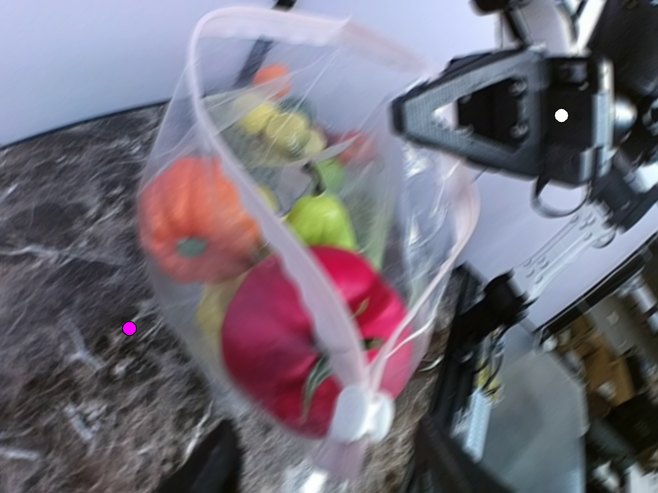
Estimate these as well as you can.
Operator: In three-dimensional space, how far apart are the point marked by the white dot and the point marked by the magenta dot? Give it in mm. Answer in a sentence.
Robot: The distance of the point marked by the white dot from the point marked by the magenta dot is about 402 mm.
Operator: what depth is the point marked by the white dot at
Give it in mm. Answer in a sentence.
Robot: From the viewpoint of this photo, the point marked by the white dot is 140 mm away.
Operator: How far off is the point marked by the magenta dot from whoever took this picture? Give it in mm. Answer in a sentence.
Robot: The point marked by the magenta dot appears at a camera distance of 327 mm.
